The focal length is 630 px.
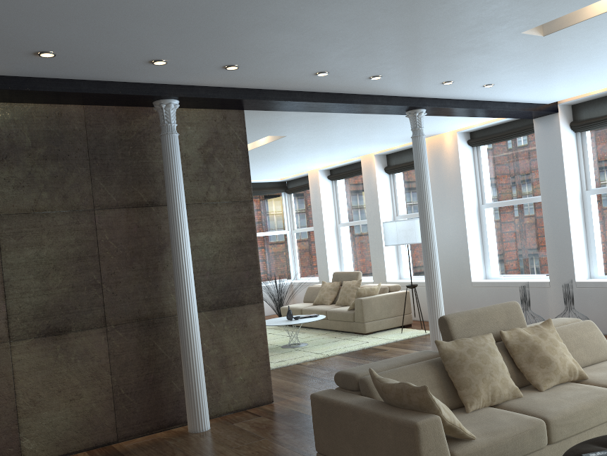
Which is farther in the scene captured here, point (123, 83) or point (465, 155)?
point (465, 155)

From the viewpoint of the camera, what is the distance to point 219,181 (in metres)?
6.00

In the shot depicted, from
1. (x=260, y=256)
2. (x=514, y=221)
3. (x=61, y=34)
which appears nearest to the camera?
(x=61, y=34)

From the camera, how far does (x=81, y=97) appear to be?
508cm

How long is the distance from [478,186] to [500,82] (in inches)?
136

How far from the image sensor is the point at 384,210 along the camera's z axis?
11461 mm

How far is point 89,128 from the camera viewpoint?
17.7 feet

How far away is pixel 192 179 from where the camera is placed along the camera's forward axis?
19.2 feet

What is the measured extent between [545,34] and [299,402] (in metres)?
3.94

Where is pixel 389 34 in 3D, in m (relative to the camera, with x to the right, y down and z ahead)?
(0.63, -1.41, 4.62)

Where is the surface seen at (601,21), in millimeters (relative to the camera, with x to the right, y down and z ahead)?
(2285, -1579, 4819)

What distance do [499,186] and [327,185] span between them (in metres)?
4.33

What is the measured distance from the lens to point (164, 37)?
4.20 metres

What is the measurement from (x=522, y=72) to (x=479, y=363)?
3415 millimetres

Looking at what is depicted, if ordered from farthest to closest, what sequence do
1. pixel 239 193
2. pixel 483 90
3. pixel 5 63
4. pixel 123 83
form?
pixel 483 90
pixel 239 193
pixel 123 83
pixel 5 63

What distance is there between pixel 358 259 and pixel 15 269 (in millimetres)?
8330

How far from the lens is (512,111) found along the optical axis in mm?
7796

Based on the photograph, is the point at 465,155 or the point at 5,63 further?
the point at 465,155

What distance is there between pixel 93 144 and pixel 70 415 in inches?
89.7

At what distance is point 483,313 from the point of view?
4.47 meters

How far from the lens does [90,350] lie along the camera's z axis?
5252 mm

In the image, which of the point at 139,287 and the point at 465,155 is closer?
the point at 139,287

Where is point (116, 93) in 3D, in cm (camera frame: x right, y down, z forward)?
(-151, -109, 510)
